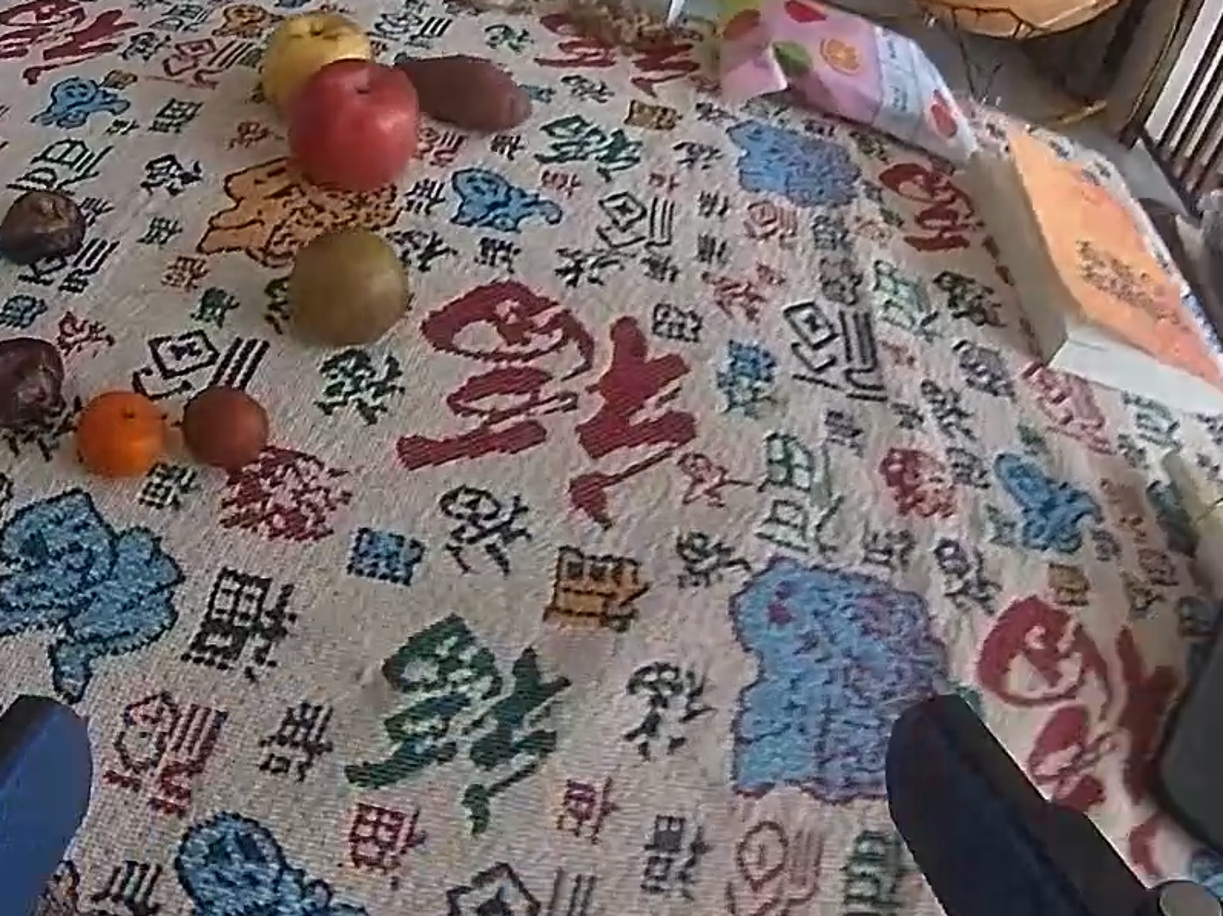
Prompt: In a mirror-image copy of this picture, where would the red apple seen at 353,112 be relative to the small brown fruit seen at 20,376: left or right?
Response: Left.

Prompt: If this photo were mirrored horizontally, would the green-brown round fruit seen at 344,280 appear to the right or left of the small brown fruit seen at 20,376?
Response: Left.

Prompt: To get the red apple centred in the shot as soon as possible, should the camera turn left or right?
Response: Left.

